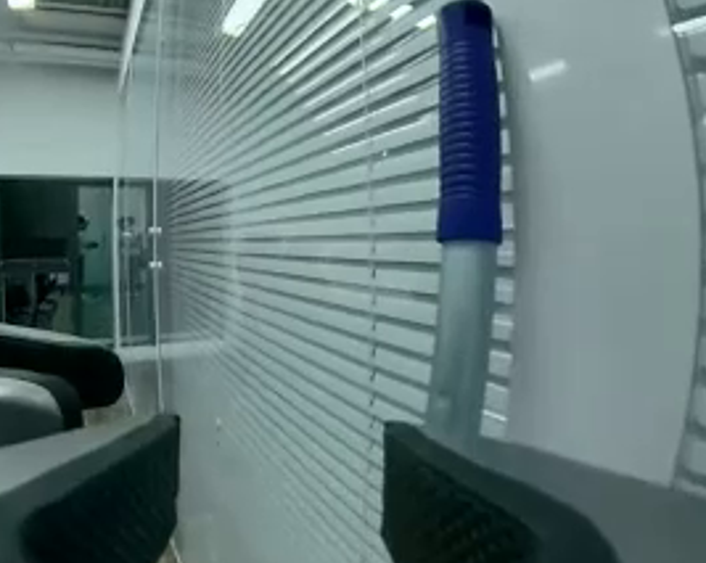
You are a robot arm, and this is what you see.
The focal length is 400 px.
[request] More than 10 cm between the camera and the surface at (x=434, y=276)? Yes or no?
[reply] Yes
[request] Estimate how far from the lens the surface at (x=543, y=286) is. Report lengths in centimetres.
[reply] 21.7
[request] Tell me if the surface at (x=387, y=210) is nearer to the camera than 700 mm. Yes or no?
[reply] Yes
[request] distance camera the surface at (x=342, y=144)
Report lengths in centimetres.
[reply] 35.4
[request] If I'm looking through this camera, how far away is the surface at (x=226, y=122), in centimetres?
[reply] 61.4
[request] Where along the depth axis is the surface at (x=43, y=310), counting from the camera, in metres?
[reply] 3.209
